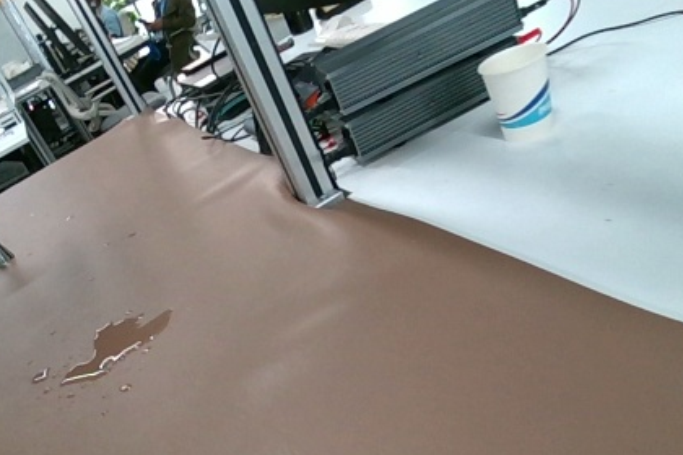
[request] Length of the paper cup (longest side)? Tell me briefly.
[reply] Maybe 10.2 centimeters.
